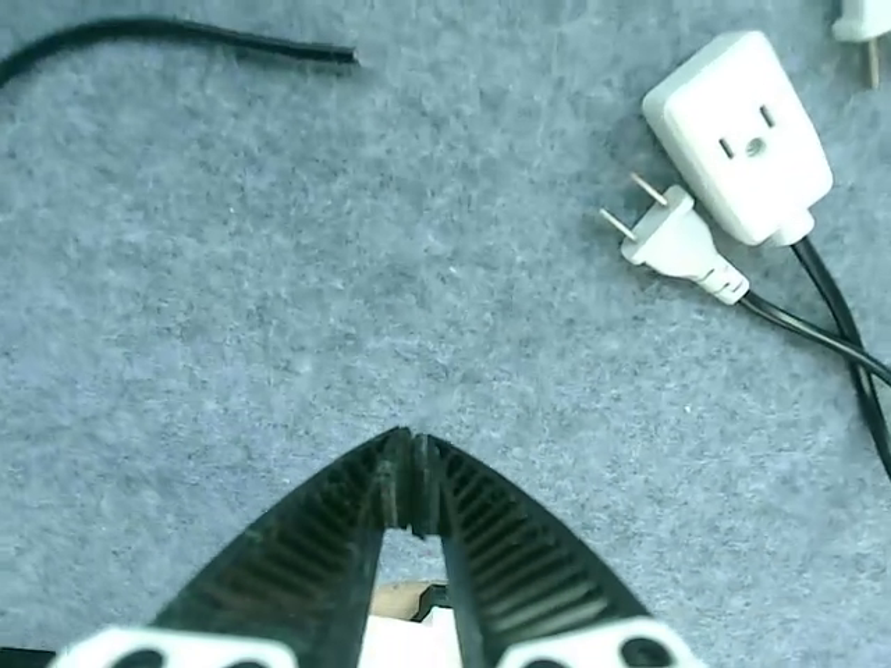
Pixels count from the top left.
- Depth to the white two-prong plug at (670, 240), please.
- Approximately 17.9 cm
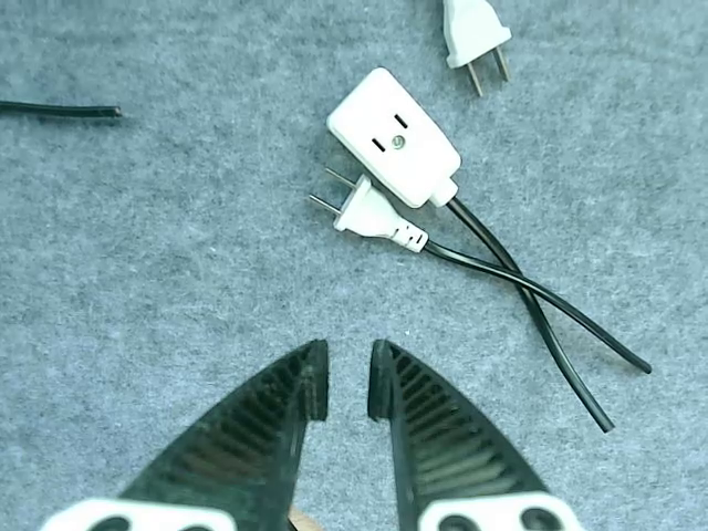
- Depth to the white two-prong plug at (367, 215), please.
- Approximately 20.3 cm
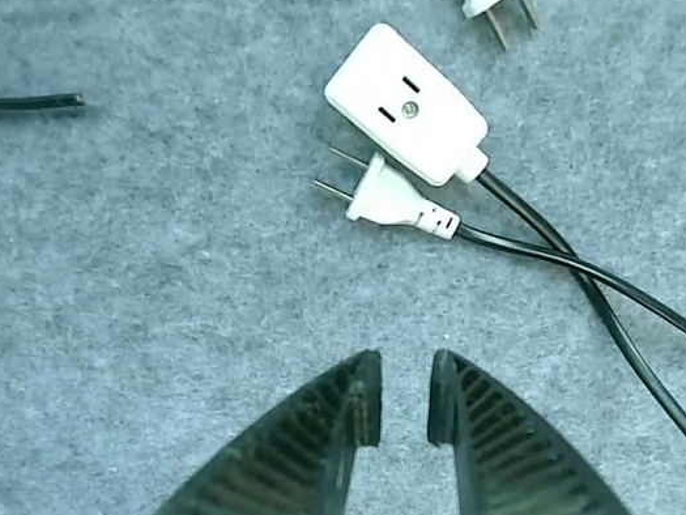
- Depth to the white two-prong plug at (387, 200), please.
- Approximately 20.3 cm
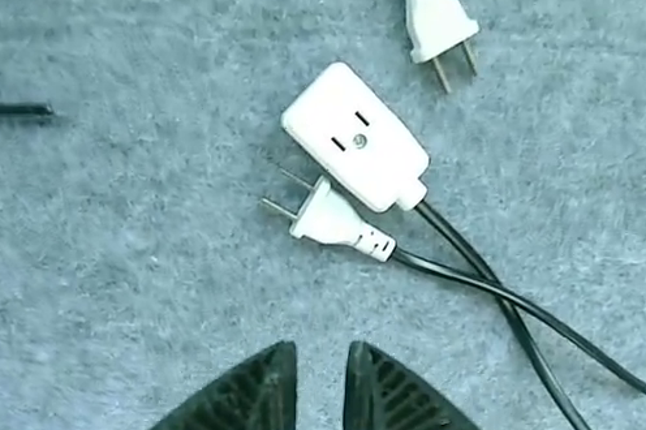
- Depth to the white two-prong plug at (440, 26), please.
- Approximately 20.5 cm
